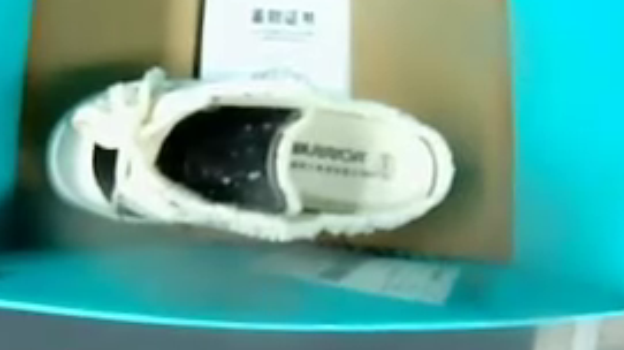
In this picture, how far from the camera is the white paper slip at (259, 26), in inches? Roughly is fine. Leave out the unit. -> 14
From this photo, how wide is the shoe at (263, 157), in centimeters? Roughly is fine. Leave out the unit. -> 9
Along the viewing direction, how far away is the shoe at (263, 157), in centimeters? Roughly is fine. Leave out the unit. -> 26
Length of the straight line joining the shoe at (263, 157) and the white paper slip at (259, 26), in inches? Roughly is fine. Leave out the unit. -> 5
